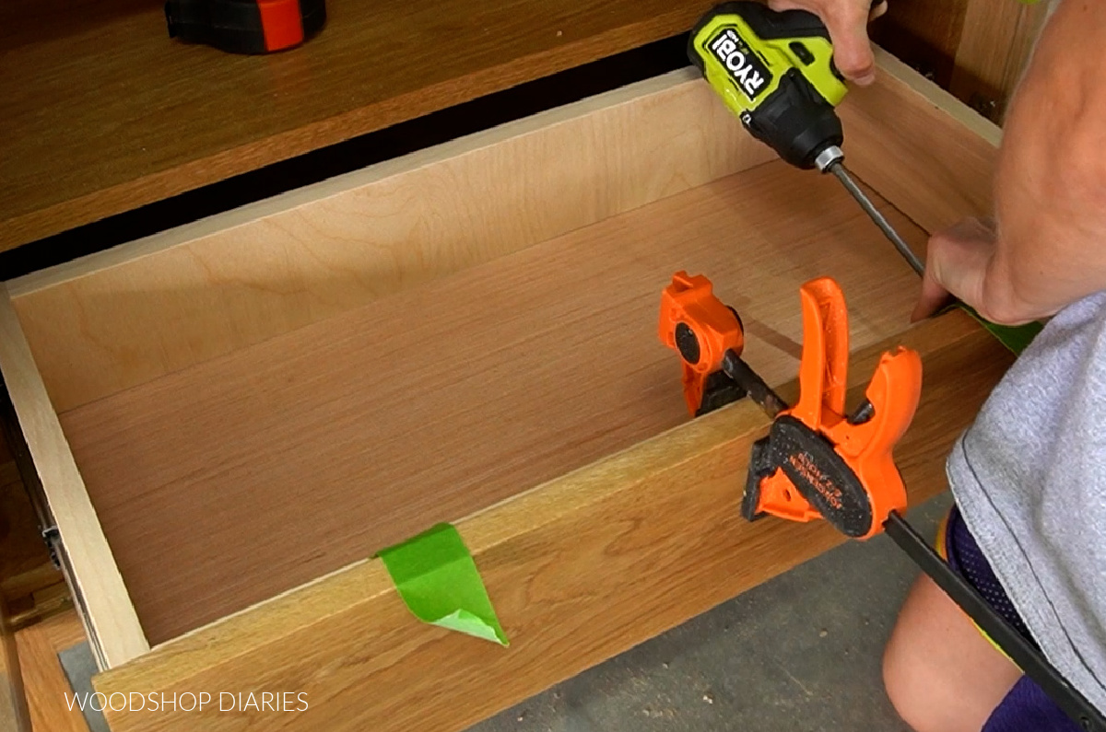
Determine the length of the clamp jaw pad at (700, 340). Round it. About 3 inches.
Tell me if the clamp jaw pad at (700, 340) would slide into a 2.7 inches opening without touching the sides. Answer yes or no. Yes.
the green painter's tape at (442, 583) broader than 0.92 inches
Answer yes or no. Yes.
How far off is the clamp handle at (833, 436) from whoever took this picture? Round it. About 37 inches.
